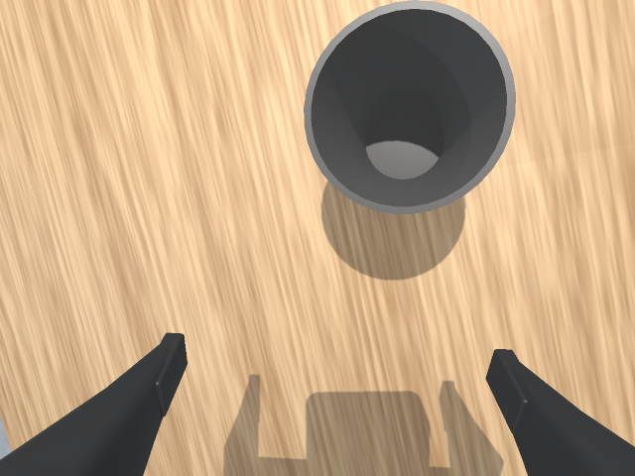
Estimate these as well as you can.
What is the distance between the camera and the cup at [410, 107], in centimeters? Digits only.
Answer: 25.5
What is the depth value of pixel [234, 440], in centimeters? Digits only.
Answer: 31.8
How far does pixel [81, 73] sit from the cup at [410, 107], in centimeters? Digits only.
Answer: 24.4
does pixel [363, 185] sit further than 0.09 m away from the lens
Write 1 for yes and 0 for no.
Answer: 1
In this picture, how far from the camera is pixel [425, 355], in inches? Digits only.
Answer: 10.9
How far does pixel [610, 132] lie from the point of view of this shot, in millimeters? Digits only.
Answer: 238
